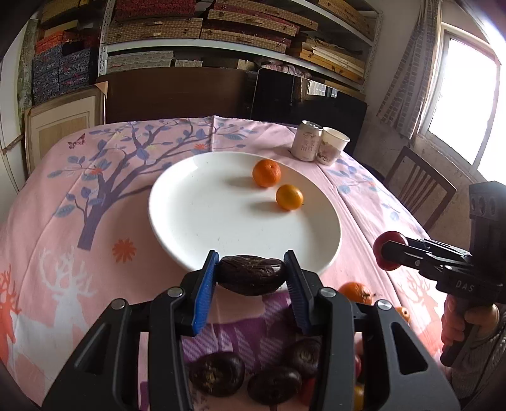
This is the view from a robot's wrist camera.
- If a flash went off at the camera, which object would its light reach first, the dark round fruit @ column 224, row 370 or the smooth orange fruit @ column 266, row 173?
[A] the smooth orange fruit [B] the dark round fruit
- [B] the dark round fruit
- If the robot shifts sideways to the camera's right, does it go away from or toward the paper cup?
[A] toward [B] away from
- [A] toward
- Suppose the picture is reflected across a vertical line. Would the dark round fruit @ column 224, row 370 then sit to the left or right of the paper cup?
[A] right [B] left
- [A] right
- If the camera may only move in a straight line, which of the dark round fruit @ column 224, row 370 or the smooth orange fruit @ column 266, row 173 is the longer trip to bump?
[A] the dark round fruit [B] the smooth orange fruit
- [B] the smooth orange fruit
